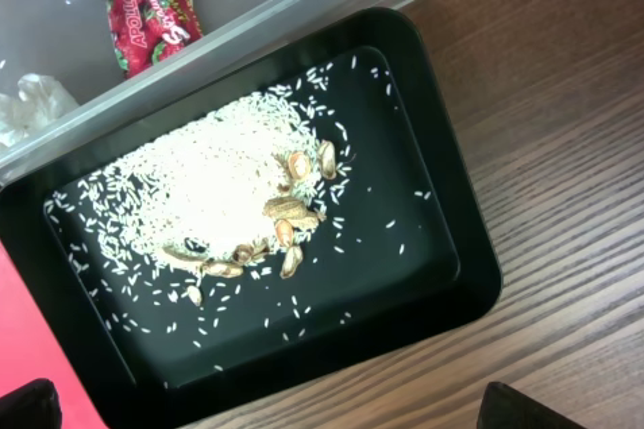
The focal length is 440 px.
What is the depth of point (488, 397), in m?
0.092
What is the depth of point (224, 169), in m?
0.283
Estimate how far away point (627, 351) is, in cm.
29.7
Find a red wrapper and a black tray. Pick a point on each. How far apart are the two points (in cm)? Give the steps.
Red wrapper: at (154, 24), depth: about 25.9 cm
Black tray: at (417, 292), depth: about 29.7 cm
Difference across the image: about 23.5 cm
Depth difference = 29.7 - 25.9 = 3.8 cm
Straight-line distance = sqrt(difference across the image^2 + depth difference^2) = sqrt(23.5^2 + 3.8^2) = 23.8 cm
